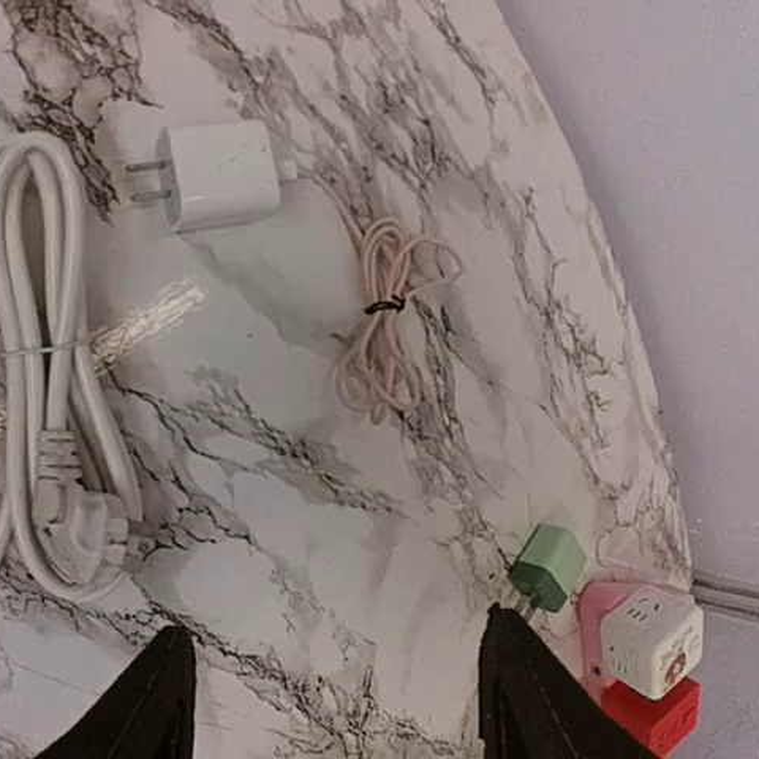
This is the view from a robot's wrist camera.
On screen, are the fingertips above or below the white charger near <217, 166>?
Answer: below
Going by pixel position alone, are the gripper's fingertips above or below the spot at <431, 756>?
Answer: above
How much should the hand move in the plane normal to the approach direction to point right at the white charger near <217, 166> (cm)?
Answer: 4.1 to the left, 7.3 up
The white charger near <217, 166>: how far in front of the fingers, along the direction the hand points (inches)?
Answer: 6.1
